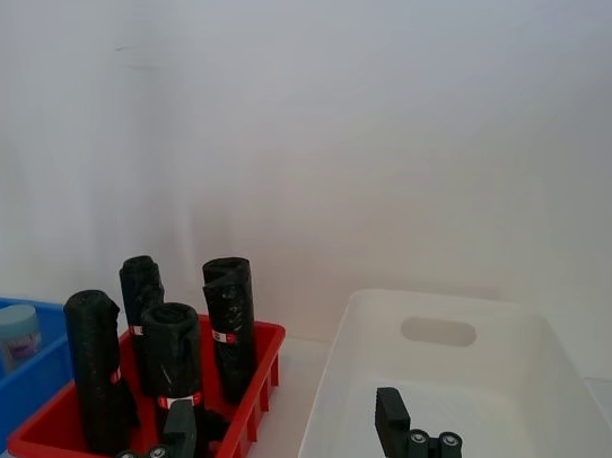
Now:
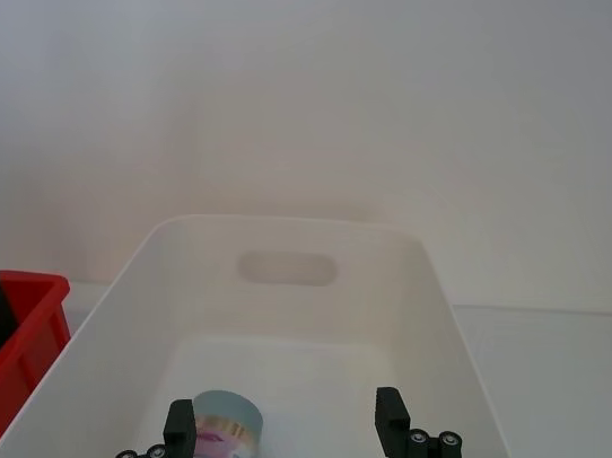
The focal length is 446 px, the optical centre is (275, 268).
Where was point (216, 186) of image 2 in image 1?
[381, 271]
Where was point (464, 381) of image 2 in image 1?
[584, 404]
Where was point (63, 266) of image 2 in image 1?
hidden
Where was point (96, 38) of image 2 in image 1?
[315, 174]
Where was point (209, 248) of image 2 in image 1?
[382, 313]
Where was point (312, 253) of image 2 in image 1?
[458, 321]
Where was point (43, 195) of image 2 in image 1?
[255, 270]
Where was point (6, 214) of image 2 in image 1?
hidden
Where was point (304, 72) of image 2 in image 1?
[455, 198]
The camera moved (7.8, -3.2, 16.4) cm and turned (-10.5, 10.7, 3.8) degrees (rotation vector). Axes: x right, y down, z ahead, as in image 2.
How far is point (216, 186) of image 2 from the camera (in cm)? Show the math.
In image 1: (381, 271)
Lens distortion: small
Corrected for the turn = (381, 271) rotated by (10.5, -10.7, -3.8) degrees = (294, 185)
Disparity in x = 294 - 216 = 78 px
Pixels from centre = 294 - 275 = 19 px
Depth = (focal length * move right - pixels from centre * move ahead) / disparity = (446 * 7.8 - 19 * 16.4) / 78 = (3478.8 - 311.6) / 78 = 3167.2 / 78 = 40.6 cm
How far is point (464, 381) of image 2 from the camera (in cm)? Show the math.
In image 1: (584, 404)
Lens distortion: small
Corrected for the turn = (584, 404) rotated by (10.5, -10.7, -3.8) degrees = (471, 294)
Disparity in y = 294 - 381 = -87 px
Pixels from centre = 294 - 268 = 26 px
Depth = (focal length * move down - pixels from centre * move ahead) / disparity = (446 * (-3.2) - 26 * 16.4) / (-87) = (-1427.2 - 426.4) / (-87) = -1853.6 / (-87) = 21.3 cm
